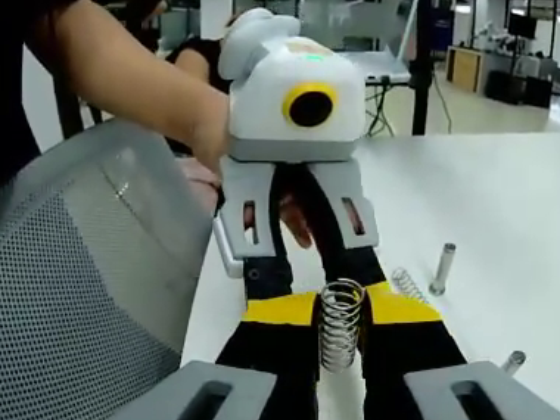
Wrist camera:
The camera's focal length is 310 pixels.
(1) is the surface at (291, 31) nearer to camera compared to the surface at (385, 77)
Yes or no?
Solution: Yes
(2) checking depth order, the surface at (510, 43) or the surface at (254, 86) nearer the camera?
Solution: the surface at (254, 86)
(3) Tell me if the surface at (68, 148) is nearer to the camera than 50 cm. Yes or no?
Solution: Yes
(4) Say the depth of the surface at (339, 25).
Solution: Looks like 477.9 cm.
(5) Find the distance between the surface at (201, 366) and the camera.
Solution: Close to 6.8 cm.
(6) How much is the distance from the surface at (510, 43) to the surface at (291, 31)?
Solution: Straight line: 570.2 cm.
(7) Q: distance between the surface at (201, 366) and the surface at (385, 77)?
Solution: Estimated: 52.1 cm.
